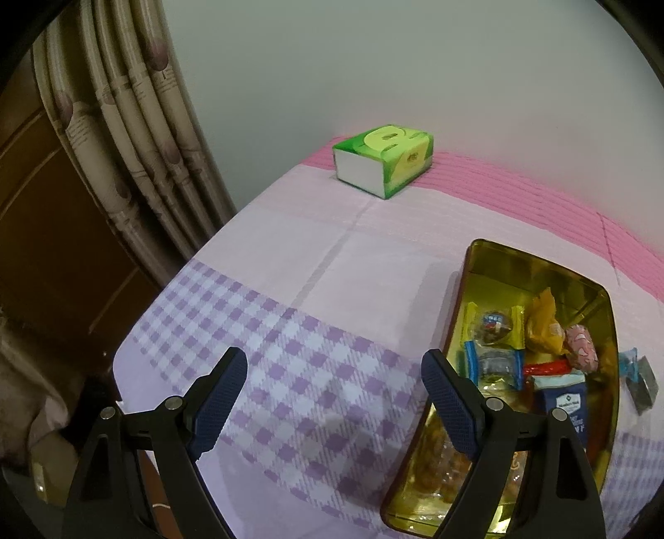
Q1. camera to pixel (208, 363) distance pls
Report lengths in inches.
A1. roughly 8.4 inches

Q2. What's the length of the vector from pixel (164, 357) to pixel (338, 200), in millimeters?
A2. roughly 291 millimeters

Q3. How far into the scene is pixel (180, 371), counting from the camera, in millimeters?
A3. roughly 210 millimeters

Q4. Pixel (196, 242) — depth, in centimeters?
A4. roughly 84.6 centimeters

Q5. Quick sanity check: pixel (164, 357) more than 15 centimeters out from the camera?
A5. yes

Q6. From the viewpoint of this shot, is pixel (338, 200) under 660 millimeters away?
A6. yes

